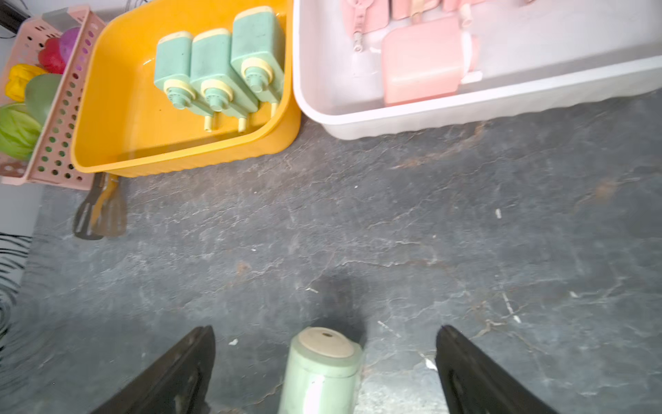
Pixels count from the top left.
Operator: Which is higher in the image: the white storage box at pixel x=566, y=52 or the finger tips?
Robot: The white storage box at pixel x=566, y=52
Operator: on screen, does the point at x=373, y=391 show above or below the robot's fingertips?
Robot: Below
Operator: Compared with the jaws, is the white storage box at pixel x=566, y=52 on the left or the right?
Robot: Right
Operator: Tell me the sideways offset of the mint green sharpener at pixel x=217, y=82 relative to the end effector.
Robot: 12.7 centimeters to the left
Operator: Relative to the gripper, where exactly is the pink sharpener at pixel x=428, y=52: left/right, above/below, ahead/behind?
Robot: 8.7 centimeters to the right, 10.9 centimeters up and 16.7 centimeters forward
